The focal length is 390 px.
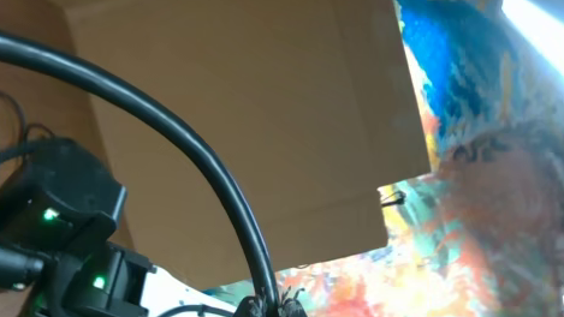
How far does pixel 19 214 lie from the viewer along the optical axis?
0.757 feet

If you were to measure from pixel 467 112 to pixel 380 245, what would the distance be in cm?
167.0

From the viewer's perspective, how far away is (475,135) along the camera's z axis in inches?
93.07

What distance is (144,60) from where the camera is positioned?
0.979 meters

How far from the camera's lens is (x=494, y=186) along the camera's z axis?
2.384 meters

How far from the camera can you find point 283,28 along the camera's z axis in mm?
953

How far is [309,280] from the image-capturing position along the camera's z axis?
2.457 m

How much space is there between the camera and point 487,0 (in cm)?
228.1

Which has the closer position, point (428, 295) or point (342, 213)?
point (342, 213)

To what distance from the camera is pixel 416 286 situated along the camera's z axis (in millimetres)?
2456

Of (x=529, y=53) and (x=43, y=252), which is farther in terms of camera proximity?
(x=529, y=53)

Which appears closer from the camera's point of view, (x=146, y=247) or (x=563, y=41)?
(x=146, y=247)

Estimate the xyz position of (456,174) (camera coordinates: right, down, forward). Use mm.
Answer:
(1062, 101, 2392)

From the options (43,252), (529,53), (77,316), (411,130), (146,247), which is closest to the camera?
(43,252)

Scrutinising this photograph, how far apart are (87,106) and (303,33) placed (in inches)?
22.07

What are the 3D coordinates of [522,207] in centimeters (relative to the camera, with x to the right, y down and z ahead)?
(146.9, 29.9, 238.5)

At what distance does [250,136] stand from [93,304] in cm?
72.1

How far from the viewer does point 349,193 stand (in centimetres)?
98.6

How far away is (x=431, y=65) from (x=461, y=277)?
133.3 centimetres

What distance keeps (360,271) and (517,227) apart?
1.003 m

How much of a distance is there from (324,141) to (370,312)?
188.3 cm

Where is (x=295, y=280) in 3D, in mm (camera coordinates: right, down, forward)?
(83, 780, 2457)

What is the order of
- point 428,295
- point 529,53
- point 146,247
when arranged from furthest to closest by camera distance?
point 428,295
point 529,53
point 146,247
